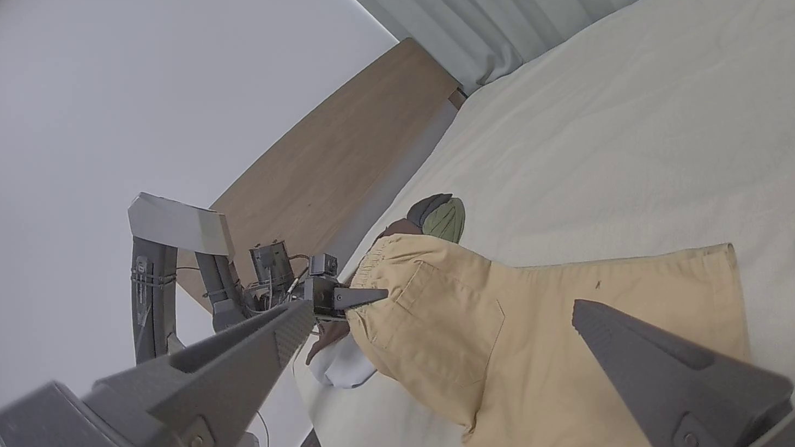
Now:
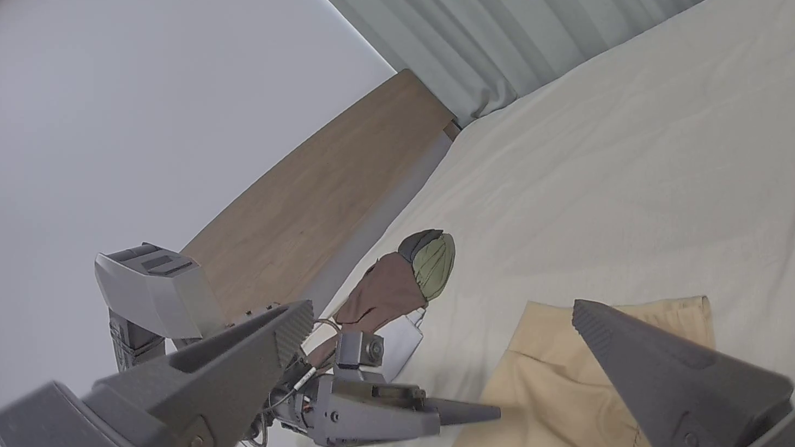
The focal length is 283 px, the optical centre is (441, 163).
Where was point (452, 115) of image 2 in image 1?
[457, 82]
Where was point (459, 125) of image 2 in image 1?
[465, 93]
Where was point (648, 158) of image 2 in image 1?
[661, 112]
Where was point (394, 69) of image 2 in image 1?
[396, 39]
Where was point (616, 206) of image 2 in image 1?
[631, 160]
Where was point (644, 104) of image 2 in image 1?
[655, 61]
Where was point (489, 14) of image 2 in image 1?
out of view
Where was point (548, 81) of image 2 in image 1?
[555, 45]
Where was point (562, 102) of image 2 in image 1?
[570, 64]
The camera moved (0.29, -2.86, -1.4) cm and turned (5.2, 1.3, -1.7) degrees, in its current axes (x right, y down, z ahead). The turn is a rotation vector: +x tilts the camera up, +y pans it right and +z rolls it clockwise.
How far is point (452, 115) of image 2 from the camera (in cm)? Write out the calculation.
Match in image 1: (457, 82)
Lens distortion: small
Without the rotation = (457, 82) rotated by (-5.2, -1.3, 1.7) degrees = (452, 110)
Disparity in y = 110 - 115 = -5 px, too small to triangulate
Depth ~ 158.3 cm
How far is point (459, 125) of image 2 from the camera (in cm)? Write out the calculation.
Match in image 1: (465, 93)
Lens distortion: small
Without the rotation = (465, 93) rotated by (-5.2, -1.3, 1.7) degrees = (460, 120)
Disparity in y = 120 - 125 = -5 px, too small to triangulate
Depth ~ 156.4 cm
